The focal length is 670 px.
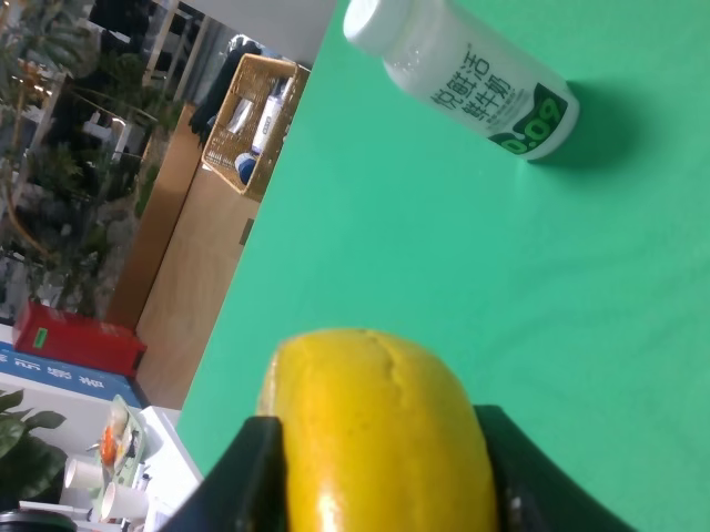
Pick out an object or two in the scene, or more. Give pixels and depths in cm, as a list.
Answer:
- banana (377,444): 8.8 cm
- bottle (466,72): 36.4 cm

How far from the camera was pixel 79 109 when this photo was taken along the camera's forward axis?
11.981ft

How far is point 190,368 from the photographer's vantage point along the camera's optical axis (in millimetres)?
2661

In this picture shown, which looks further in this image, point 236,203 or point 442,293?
point 236,203

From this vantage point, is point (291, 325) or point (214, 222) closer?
point (291, 325)

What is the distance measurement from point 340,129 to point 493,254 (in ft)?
1.002

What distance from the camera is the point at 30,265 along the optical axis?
11.948 feet

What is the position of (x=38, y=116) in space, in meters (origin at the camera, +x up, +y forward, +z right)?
(0.809, 3.561, -1.657)

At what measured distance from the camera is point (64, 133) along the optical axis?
11.937 feet

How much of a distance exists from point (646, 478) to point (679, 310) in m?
0.079

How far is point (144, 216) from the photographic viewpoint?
137.51 inches

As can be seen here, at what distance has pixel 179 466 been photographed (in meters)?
1.251

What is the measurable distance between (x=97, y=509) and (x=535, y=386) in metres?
1.458

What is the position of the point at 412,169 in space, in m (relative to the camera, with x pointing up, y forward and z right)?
(0.083, 0.548, 0.049)

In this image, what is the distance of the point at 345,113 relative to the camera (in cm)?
69.1

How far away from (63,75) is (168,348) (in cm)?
167.8

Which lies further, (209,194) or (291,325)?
(209,194)

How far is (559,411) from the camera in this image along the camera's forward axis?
0.351 metres
